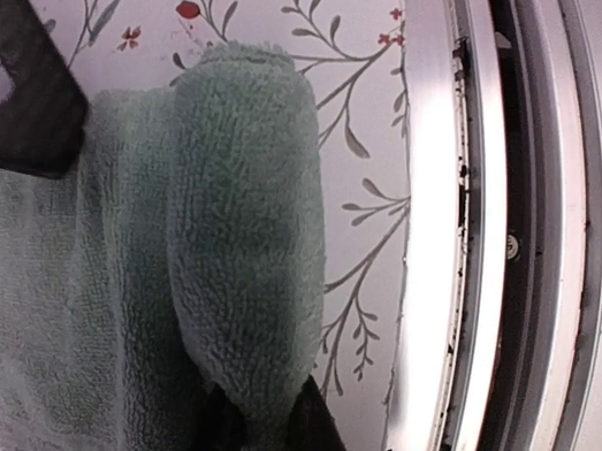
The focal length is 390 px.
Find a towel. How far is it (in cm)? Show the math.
Position in the image: (246, 215)
Opposite edges: (169, 258), (324, 258)
Size in pixels = 324 - 169 = 155 px
Real size: about 3.4 cm
Depth = focal length * real size / size in pixels = 390 * 3.4 / 155 = 8.6 cm
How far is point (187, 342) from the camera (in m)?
0.080
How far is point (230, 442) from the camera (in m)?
0.062
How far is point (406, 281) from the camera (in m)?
0.104
